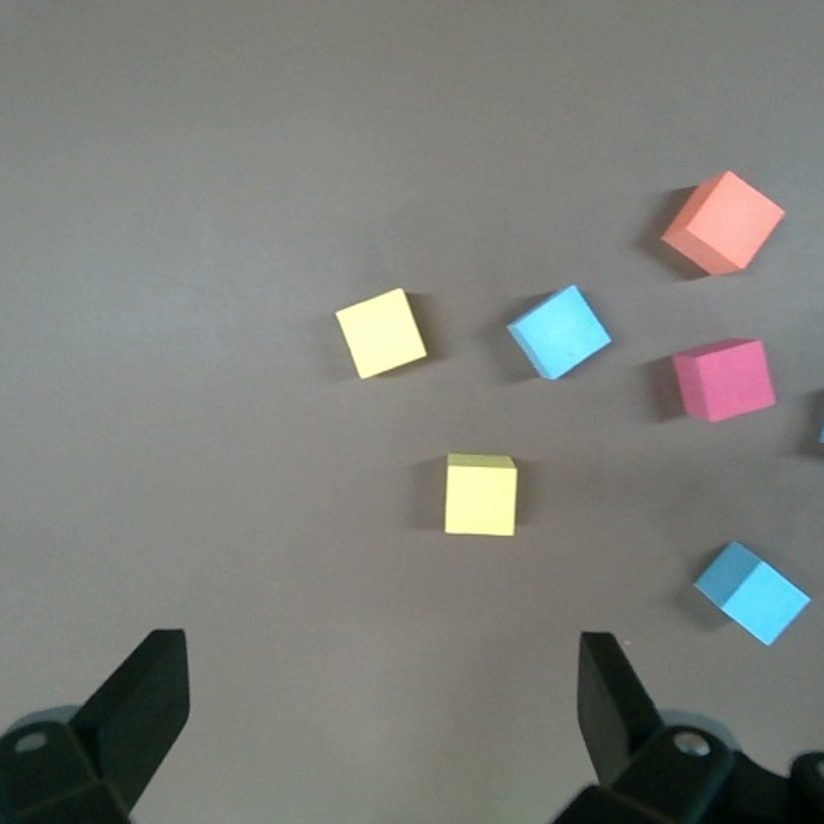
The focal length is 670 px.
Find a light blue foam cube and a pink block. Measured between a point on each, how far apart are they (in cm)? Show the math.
Light blue foam cube: pixel (756, 596), depth ≈ 60.4 cm
Pink block: pixel (725, 381), depth ≈ 58.5 cm
Offset in the image plane ≈ 19.8 cm
Depth offset = 60.4 - 58.5 = 1.9 cm
Distance = √(offset in the image plane² + depth offset²) = √(19.8² + 1.9²) = 19.9 cm
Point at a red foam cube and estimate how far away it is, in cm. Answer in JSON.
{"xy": [725, 222], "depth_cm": 56.7}
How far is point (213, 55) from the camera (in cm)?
60.9
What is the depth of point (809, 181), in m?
0.621
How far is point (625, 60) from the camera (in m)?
0.608
